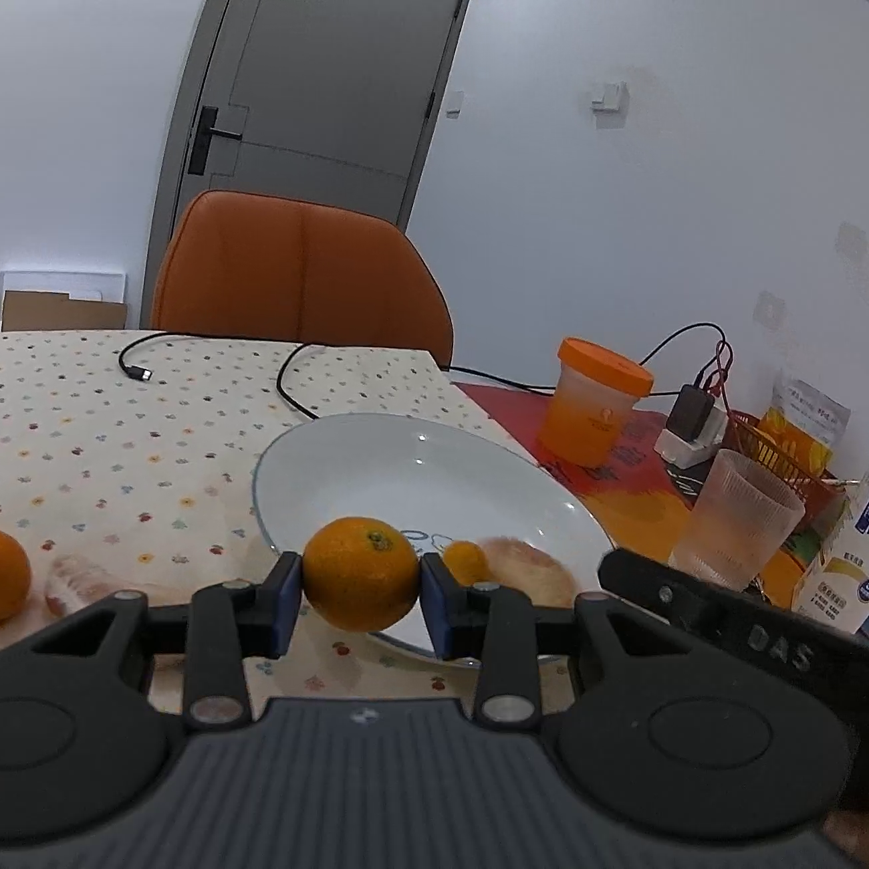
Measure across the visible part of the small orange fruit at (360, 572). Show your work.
Real size ≈ 3.2 cm
Endpoints: (360, 517), (360, 631)
Apparent size = 631 − 517 = 114 px
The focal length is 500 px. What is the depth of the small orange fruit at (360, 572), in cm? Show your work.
Depth = focal length × real size ÷ apparent size = 500 × 3.2 ÷ 114 = 14.0 cm
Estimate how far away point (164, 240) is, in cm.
143.7
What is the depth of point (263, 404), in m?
0.399
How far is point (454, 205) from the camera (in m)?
1.440
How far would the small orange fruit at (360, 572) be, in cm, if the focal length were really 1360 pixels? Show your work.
Depth = focal length × real size ÷ apparent size = 1360 × 3.2 ÷ 114 = 38.2 cm
